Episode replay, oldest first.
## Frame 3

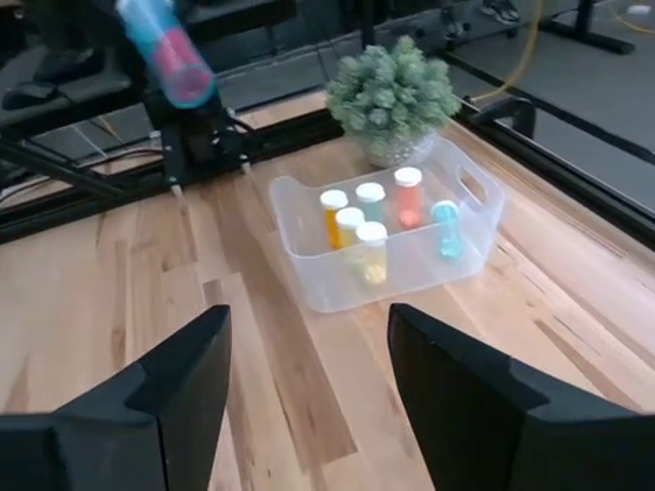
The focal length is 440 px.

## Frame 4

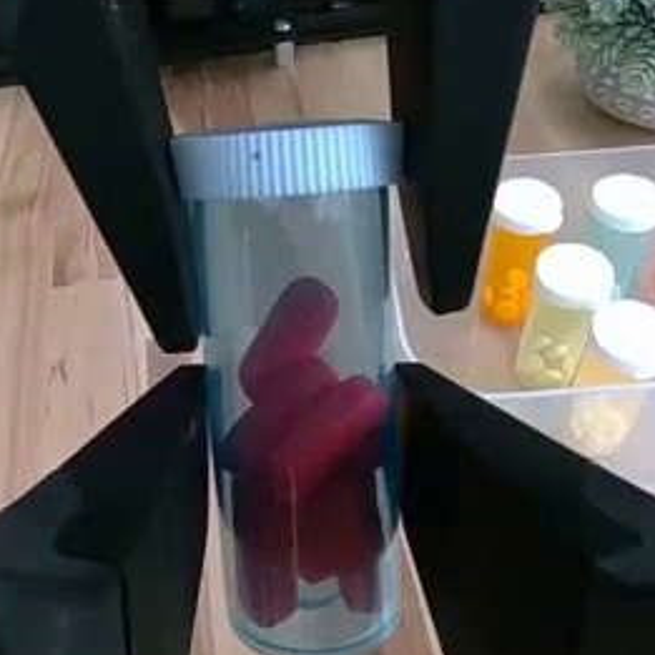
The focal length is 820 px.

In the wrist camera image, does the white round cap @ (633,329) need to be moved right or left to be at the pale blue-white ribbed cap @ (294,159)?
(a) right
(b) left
b
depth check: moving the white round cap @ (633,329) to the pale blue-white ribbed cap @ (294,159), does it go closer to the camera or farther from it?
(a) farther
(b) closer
b
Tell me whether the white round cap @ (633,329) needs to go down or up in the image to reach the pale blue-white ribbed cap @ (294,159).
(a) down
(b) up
b
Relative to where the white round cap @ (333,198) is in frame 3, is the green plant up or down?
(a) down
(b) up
b
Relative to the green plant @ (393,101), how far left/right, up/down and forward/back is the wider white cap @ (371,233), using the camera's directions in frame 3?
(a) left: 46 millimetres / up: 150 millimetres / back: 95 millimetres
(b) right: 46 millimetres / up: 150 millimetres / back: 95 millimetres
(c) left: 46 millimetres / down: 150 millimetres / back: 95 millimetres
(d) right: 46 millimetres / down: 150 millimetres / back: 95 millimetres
c
